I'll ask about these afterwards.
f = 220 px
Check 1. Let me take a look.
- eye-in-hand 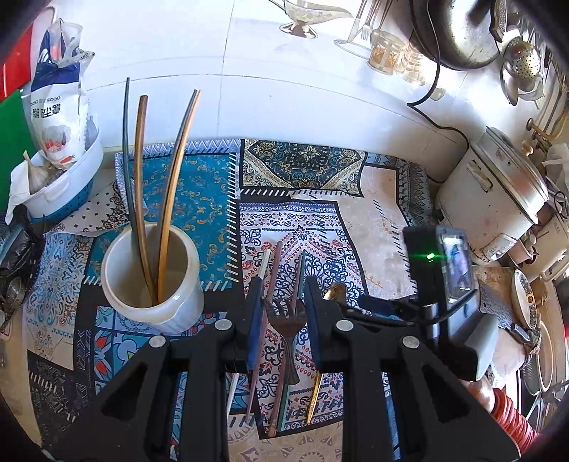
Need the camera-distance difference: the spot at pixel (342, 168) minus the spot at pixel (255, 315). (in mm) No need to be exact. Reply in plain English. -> The spot at pixel (342, 168) is farther by 325 mm.
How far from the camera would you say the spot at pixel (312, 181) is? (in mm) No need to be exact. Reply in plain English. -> It's 410 mm away.
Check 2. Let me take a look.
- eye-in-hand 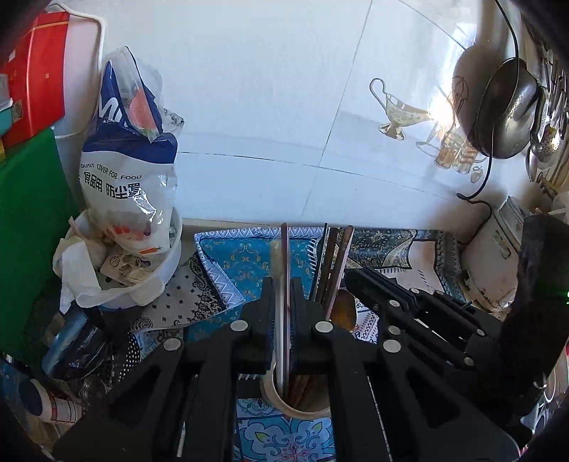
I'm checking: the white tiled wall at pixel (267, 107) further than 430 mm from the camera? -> no
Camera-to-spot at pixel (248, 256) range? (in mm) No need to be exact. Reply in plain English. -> It's 386 mm away.
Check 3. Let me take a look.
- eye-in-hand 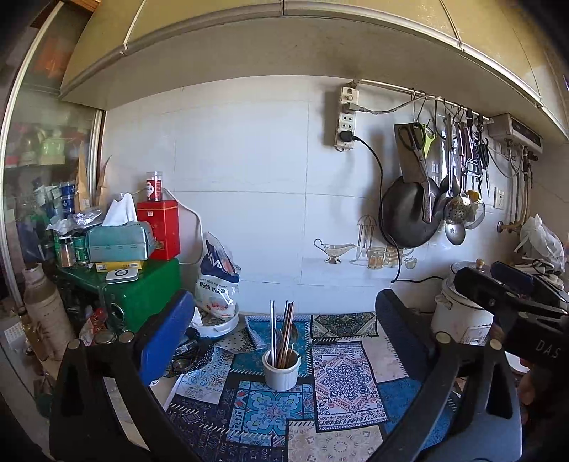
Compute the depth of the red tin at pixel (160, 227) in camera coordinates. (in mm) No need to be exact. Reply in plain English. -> 606 mm or so.
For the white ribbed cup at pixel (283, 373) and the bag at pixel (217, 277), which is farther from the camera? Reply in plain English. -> The bag is further away.
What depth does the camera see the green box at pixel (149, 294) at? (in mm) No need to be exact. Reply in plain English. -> About 491 mm.
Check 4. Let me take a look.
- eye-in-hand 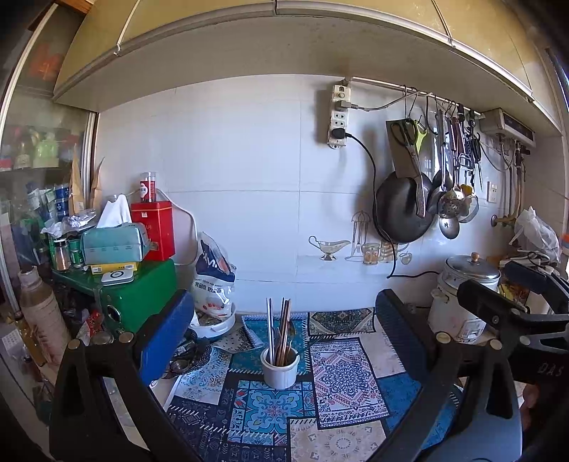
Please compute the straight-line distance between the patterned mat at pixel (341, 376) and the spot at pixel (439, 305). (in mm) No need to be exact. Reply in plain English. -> roughly 401 mm
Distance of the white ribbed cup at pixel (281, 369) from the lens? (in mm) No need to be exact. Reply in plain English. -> 417 mm from the camera.
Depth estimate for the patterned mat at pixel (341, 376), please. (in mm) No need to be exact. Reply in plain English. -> About 476 mm.
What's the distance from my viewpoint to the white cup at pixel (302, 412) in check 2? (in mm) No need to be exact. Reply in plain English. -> Approximately 148 mm.
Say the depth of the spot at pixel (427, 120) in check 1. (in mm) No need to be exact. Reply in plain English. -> I'd estimate 341 mm.
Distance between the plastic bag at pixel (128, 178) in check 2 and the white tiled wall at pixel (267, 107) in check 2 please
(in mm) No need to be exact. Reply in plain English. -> Best guess: 184 mm.
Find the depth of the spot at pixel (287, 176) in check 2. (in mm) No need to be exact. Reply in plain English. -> I'd say 326 mm.
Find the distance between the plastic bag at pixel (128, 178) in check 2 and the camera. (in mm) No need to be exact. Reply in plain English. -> Roughly 165 mm from the viewpoint.
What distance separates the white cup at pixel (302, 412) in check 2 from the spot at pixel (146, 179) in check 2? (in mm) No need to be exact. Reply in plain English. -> Looks like 268 mm.
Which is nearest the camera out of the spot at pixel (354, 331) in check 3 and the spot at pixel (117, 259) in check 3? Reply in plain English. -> The spot at pixel (117, 259) in check 3, it seems.
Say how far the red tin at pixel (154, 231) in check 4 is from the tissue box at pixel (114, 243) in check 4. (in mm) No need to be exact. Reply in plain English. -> Straight line: 148 mm.
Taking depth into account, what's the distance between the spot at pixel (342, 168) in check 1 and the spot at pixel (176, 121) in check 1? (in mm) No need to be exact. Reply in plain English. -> Looks like 321 mm.
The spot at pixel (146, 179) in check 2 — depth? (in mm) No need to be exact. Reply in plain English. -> Looks like 180 mm.
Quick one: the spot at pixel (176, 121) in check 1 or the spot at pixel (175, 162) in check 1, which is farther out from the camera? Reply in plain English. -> The farther one is the spot at pixel (176, 121) in check 1.
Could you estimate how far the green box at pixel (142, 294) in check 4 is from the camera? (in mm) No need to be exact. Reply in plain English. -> Its depth is about 471 mm.
